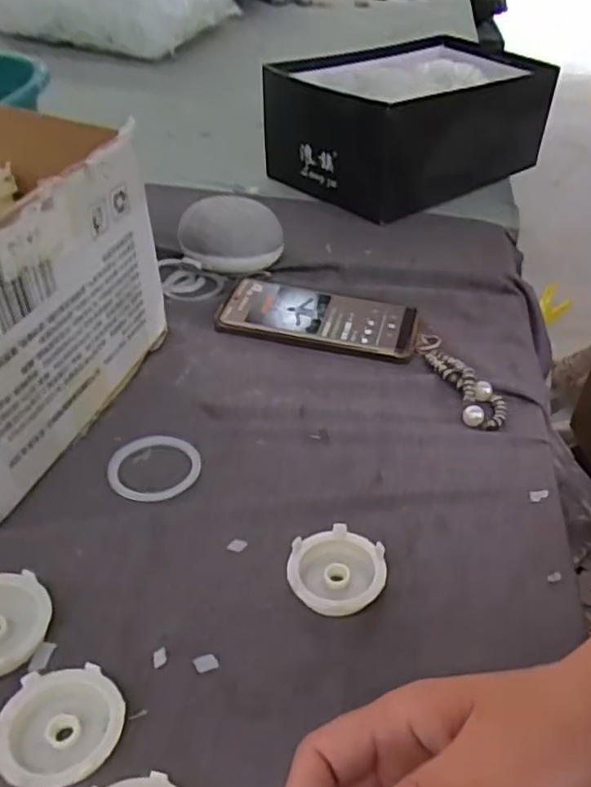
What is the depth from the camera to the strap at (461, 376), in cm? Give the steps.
Edges: (419, 337), (500, 429)
True size across the view: about 9.8 cm
Size in pixels = sqrt((500 - 419)^2 + (429 - 337)^2) = 123 px
Focal length: about 640 px
Distance = focal length * true size / size in pixels = 640 * 9.8 / 123 = 51.0 cm
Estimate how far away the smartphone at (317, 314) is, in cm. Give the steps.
Edges: (225, 301), (415, 336)
True size across the view: about 16.8 cm
Size in pixels = sqrt((415 - 225)^2 + (336 - 301)^2) = 193 px
Distance = focal length * true size / size in pixels = 640 * 16.8 / 193 = 55.7 cm
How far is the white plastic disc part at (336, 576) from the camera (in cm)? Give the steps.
Edges: (286, 570), (387, 570)
True size across the view: about 5.8 cm
Size in pixels = 387 - 286 = 101 px
Distance = focal length * true size / size in pixels = 640 * 5.8 / 101 = 36.8 cm
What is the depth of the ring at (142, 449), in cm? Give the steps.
Edges: (106, 469), (201, 469)
True size across the view: about 6.3 cm
Size in pixels = 201 - 106 = 95 px
Distance = focal length * true size / size in pixels = 640 * 6.3 / 95 = 42.4 cm
